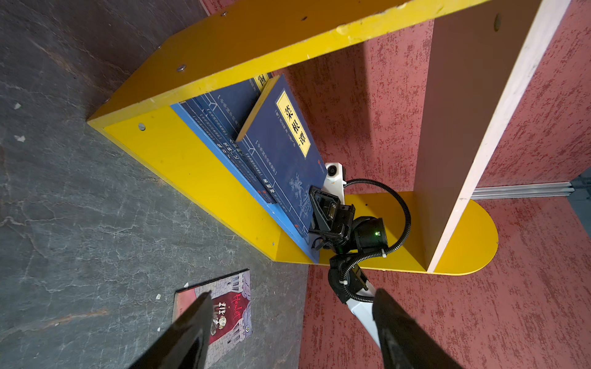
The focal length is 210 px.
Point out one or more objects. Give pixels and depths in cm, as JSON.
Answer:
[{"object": "top navy book", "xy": [281, 137], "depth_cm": 27.2}]

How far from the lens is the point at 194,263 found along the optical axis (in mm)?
372

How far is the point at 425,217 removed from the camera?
1.396 feet

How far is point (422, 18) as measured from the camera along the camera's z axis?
0.389 ft

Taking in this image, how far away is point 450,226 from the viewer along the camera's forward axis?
0.956ft

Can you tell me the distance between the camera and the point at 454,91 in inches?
8.91

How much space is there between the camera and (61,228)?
222 millimetres

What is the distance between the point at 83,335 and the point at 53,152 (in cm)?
19.1

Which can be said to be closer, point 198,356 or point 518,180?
point 198,356

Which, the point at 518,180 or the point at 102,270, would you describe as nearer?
the point at 102,270

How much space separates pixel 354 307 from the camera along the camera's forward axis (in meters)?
0.39

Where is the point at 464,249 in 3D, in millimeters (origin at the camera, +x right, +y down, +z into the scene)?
(380, 136, 458)

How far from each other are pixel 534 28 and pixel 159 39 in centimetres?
44.1

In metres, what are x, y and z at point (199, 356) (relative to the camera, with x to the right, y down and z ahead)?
(-0.037, 0.064, 0.082)

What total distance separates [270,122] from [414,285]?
843 mm

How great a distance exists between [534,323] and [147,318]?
1023 millimetres

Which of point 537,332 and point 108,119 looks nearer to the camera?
point 108,119

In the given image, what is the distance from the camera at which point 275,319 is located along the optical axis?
61.1 cm
